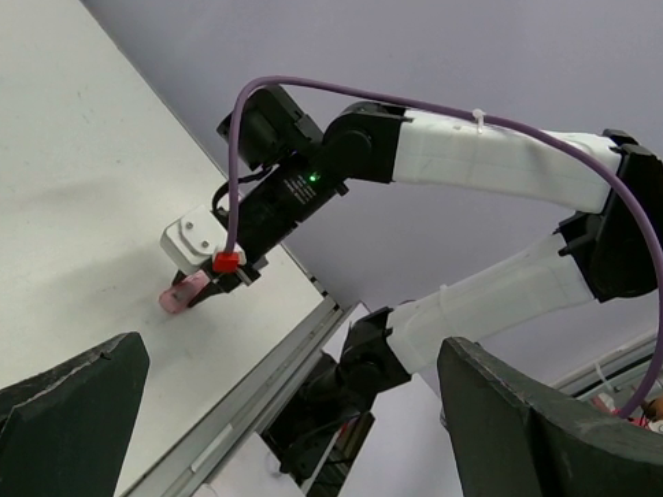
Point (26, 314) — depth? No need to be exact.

0.43m

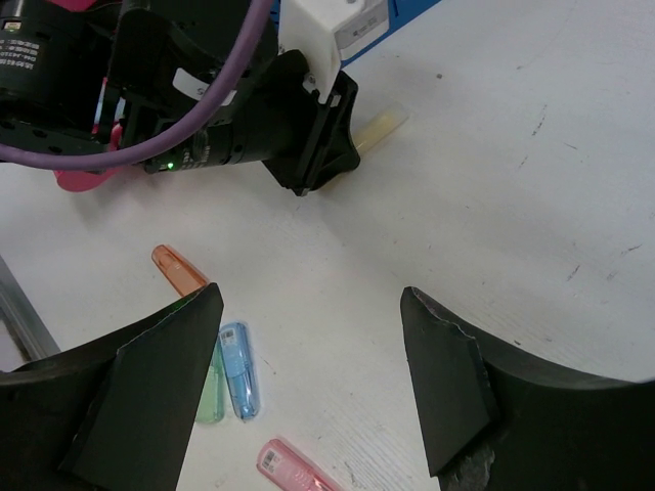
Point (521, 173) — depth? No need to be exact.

0.34m

